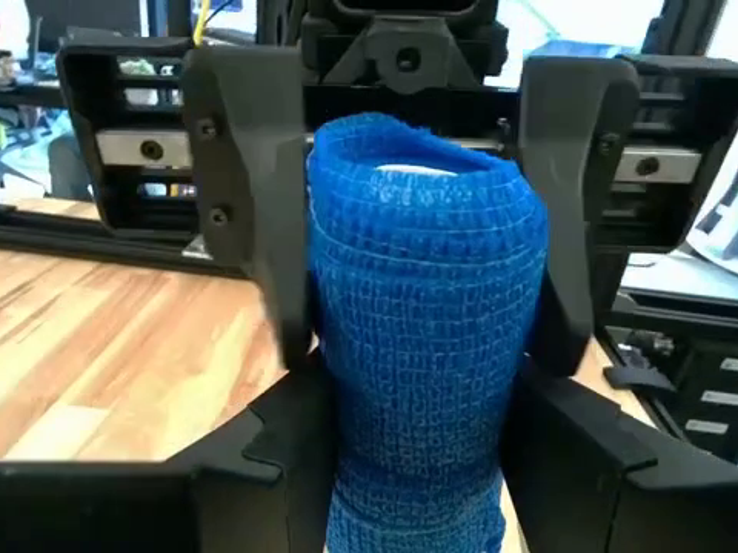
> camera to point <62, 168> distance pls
214.0 cm
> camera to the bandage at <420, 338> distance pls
7.8 cm
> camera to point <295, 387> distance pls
8.1 cm
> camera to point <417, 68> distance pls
14.6 cm
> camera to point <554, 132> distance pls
12.2 cm
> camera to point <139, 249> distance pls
56.4 cm
